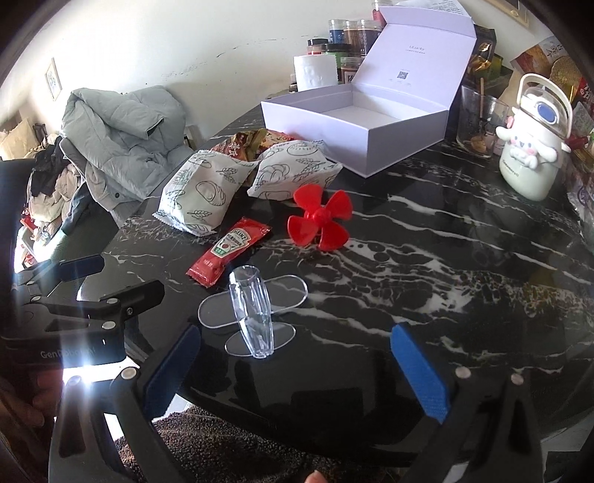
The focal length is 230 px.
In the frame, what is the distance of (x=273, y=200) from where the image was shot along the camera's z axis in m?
0.228

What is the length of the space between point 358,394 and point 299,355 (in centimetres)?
4.5

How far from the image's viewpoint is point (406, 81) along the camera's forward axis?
0.290 m

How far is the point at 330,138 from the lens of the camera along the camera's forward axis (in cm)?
24.1

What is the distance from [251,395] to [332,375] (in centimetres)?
5.1

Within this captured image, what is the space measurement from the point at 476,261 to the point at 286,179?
185 mm

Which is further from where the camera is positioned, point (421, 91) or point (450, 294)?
point (421, 91)

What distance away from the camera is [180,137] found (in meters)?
0.786

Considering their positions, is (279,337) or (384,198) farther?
(384,198)

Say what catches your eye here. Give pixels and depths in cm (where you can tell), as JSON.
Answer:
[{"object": "white box", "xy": [356, 123]}, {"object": "red propeller", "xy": [321, 221], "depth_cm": 16.8}]

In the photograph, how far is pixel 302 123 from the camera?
0.267 m

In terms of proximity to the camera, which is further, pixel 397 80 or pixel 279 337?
pixel 397 80

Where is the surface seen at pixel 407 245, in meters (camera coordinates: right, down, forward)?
(0.093, -0.010, 0.173)

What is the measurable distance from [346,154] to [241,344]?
0.221 metres

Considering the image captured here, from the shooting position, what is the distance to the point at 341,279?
162mm

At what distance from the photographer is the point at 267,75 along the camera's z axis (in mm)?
578

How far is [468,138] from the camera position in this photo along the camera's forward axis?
0.831 feet

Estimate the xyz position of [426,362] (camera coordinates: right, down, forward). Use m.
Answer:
(0.051, 0.041, 0.071)
